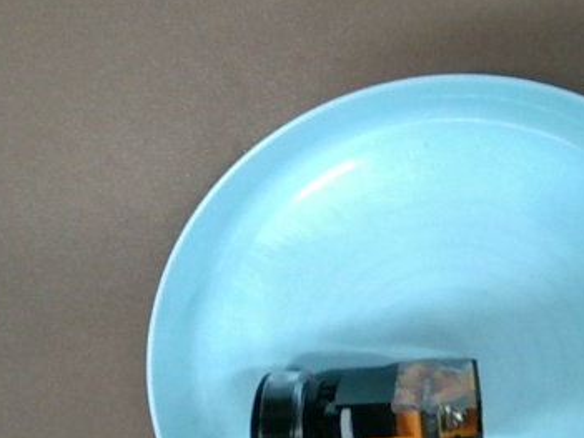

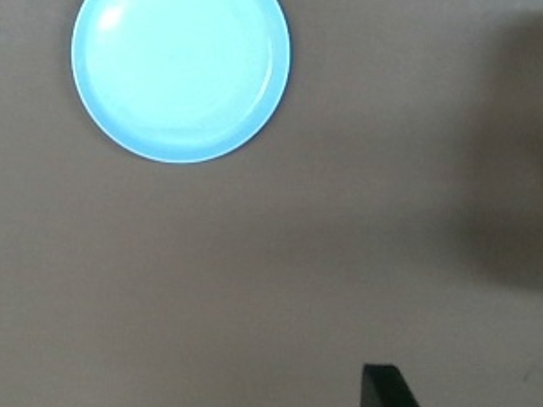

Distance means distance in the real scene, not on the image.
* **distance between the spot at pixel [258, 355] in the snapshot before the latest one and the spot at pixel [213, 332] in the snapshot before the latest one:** 0.6 in
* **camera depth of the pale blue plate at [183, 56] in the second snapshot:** 23.2 in
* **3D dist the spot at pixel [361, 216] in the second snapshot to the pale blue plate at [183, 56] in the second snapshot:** 8.6 in
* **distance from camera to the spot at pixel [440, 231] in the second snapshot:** 26.1 in
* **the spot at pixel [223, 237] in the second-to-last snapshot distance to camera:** 7.8 in
